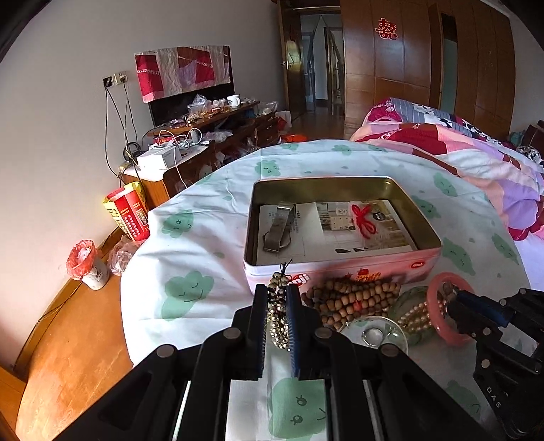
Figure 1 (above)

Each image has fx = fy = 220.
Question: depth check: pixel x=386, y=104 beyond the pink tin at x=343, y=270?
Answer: Yes.

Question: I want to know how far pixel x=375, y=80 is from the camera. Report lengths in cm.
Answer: 219 centimeters.

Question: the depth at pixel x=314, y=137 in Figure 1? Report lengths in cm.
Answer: 248 centimeters.

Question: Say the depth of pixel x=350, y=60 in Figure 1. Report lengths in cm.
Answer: 219 centimeters.

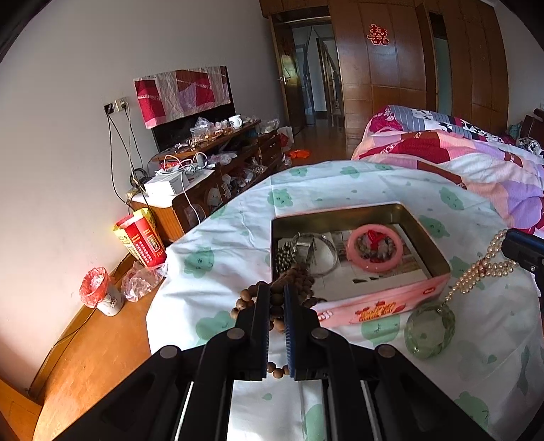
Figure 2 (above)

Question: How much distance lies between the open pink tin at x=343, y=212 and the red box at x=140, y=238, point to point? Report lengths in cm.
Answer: 116 centimeters.

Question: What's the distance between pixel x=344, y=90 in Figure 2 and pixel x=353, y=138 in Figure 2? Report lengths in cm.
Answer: 72 centimeters.

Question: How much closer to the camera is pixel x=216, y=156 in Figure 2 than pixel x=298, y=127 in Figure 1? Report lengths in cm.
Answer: 149 centimeters.

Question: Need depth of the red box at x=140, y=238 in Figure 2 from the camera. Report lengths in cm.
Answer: 108 centimeters.

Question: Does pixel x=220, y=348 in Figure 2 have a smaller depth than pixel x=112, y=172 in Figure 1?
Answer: Yes.

